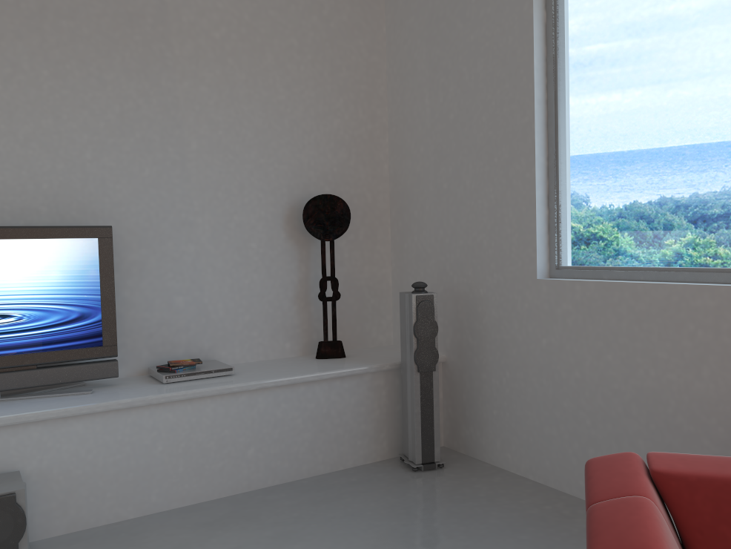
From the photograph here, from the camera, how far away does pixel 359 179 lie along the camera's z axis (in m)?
4.90

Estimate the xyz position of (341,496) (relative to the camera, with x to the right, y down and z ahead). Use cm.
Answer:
(-14, 126, 372)

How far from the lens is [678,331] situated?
10.1 ft

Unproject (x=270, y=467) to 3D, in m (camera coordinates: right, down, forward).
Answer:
(-0.57, 1.15, 3.92)

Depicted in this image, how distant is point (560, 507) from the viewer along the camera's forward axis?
3480 millimetres

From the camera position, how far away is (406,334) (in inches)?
163

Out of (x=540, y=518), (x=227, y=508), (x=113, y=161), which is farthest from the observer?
(x=113, y=161)

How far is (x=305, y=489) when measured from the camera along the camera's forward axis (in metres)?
3.85

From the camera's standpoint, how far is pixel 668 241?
3.23m

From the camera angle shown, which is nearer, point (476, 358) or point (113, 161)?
point (113, 161)

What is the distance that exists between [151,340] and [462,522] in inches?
85.4

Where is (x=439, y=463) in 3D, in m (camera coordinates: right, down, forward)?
(0.46, 1.19, 4.13)

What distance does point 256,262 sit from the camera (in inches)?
177

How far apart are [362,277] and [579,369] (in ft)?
6.17

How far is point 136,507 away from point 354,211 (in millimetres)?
2475

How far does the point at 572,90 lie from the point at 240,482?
2.93m

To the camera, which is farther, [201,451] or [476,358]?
[476,358]

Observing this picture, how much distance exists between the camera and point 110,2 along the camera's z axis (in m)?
3.96

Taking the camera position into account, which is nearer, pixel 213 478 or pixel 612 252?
pixel 612 252

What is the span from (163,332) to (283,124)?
1628 millimetres

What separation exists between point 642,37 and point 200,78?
104 inches

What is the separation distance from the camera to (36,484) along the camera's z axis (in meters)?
3.25

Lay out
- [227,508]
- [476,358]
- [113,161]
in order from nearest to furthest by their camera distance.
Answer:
[227,508], [113,161], [476,358]
